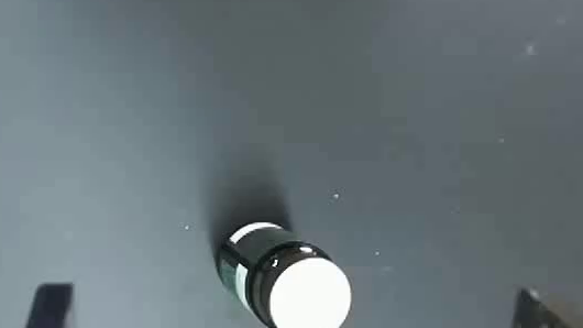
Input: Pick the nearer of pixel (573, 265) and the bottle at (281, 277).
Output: The closer one is the bottle at (281, 277).
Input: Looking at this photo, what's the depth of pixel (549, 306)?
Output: 6.2 inches or so.
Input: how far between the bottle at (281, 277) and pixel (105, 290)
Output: Just about 6.1 inches.
